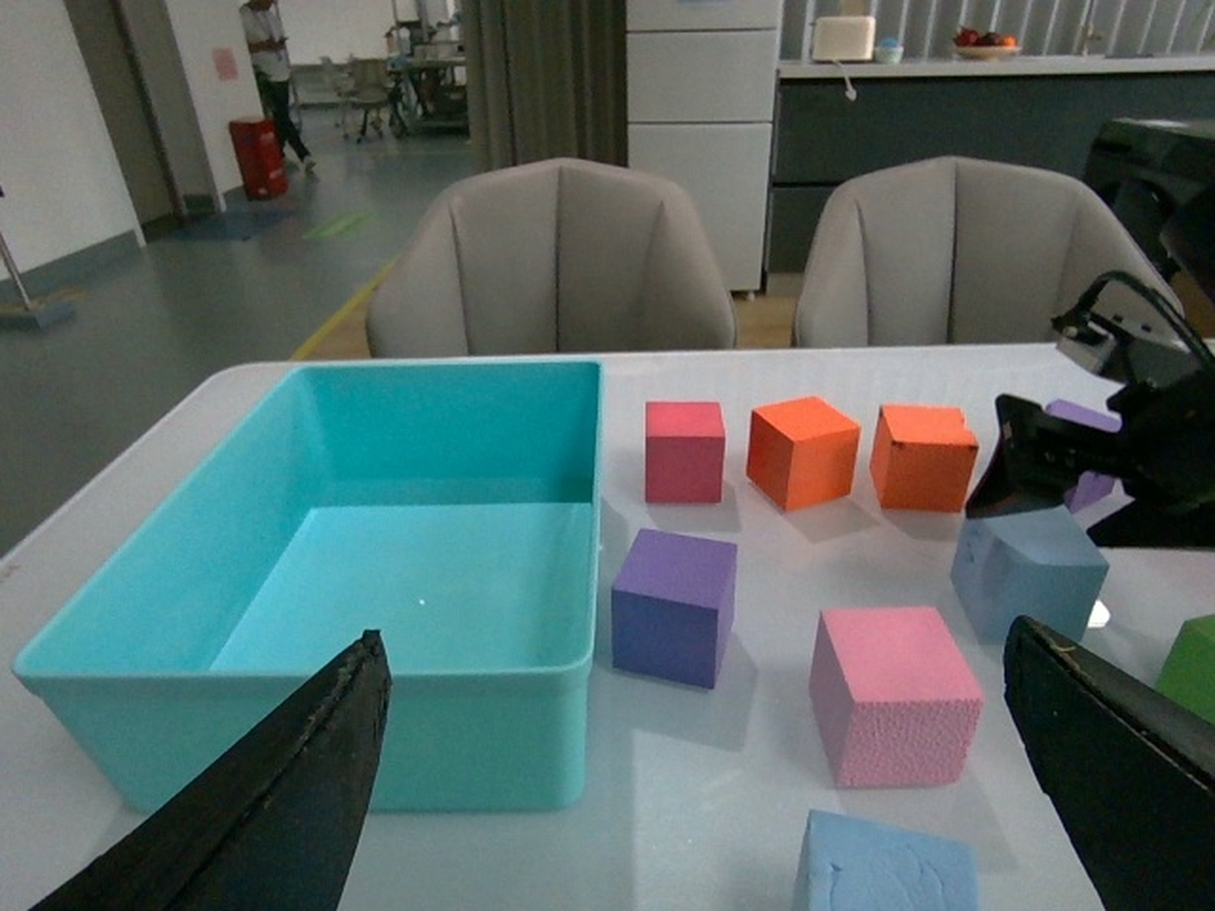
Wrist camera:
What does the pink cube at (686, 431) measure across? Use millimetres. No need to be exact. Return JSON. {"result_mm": 58}
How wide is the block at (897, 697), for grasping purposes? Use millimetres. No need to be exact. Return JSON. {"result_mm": 85}
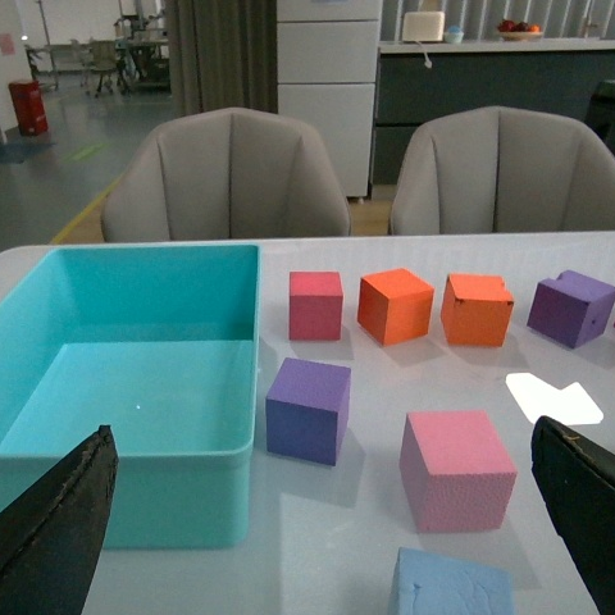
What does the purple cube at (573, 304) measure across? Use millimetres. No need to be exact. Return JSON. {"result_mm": 80}
